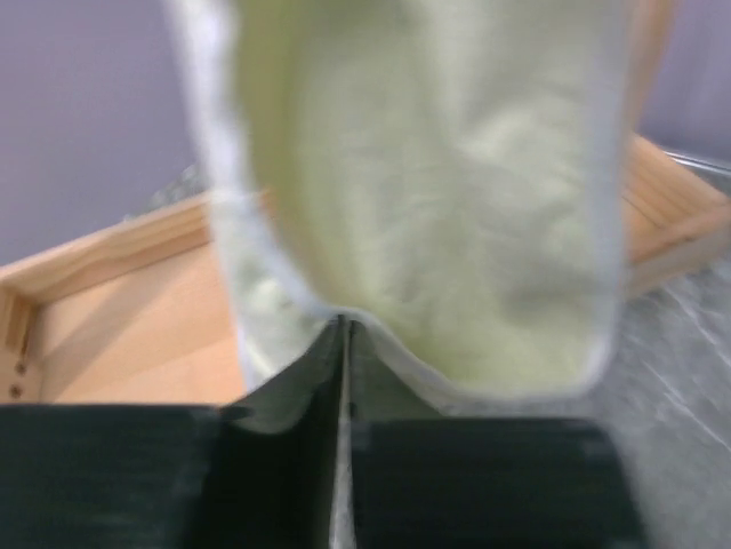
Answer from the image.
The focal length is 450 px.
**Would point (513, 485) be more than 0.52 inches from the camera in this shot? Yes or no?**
Yes

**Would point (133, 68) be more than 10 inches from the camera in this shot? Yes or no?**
Yes

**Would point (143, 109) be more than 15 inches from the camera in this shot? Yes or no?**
Yes

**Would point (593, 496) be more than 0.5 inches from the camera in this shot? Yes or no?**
Yes

